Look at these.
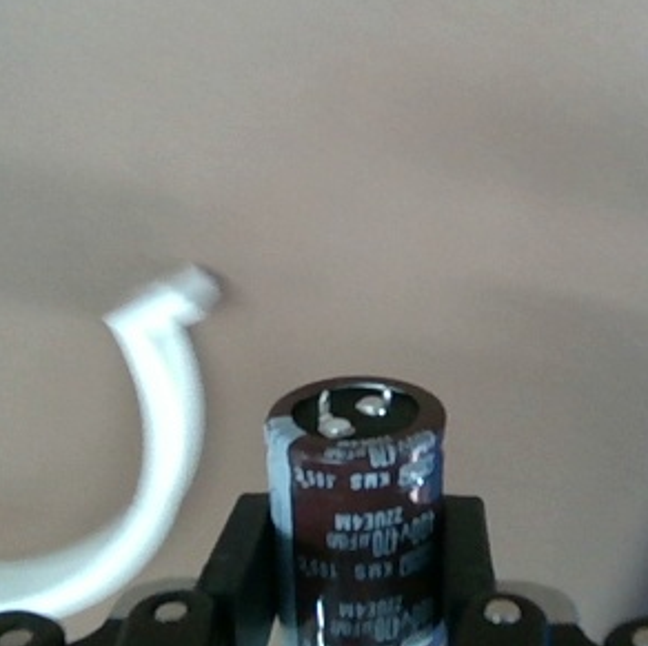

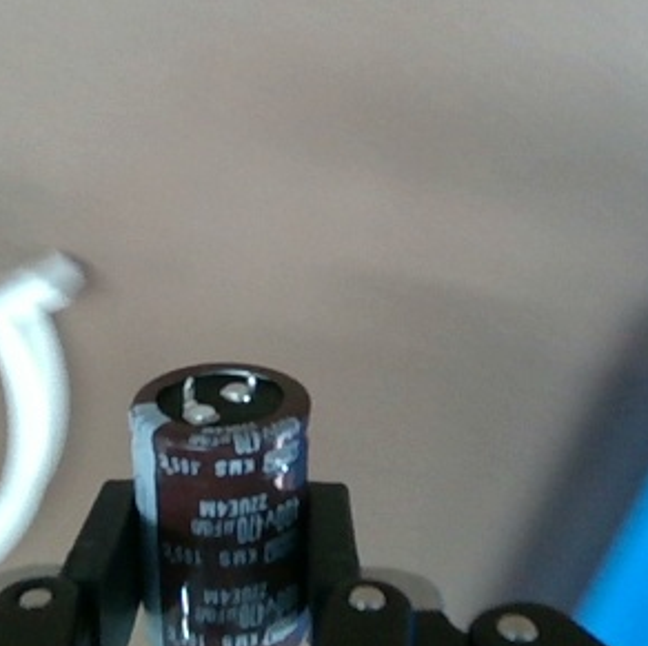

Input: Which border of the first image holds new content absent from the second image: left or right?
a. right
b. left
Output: b
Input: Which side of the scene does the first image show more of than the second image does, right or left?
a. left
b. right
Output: a
